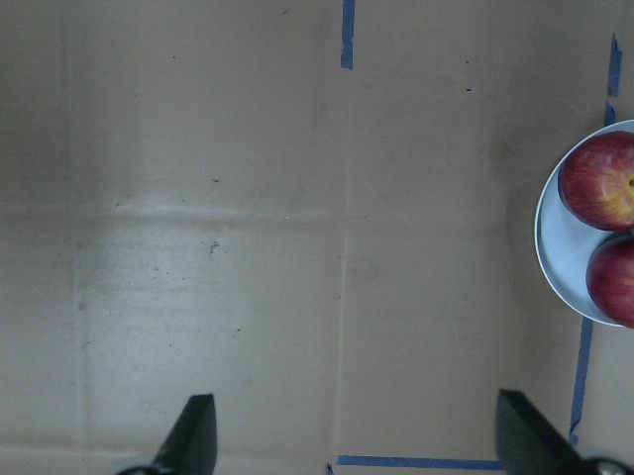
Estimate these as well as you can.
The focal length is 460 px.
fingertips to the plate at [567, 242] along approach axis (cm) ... 26.2
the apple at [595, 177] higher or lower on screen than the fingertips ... higher
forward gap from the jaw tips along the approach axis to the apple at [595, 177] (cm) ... 20.1
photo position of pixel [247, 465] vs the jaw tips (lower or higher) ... lower
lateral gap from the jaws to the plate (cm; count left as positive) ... -21.0
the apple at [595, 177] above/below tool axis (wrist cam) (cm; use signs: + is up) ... +8.4
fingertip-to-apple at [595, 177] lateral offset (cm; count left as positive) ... -19.7
